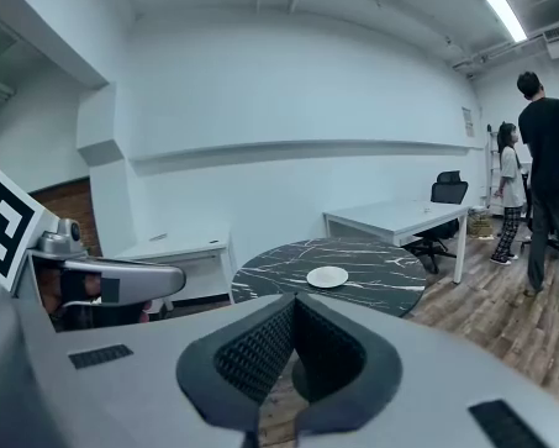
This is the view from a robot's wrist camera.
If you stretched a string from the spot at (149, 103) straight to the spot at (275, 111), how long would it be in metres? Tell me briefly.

Estimated: 1.16 meters.

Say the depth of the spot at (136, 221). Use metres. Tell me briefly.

Close to 1.45 meters.

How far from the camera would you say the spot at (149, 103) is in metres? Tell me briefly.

About 1.29 meters from the camera.

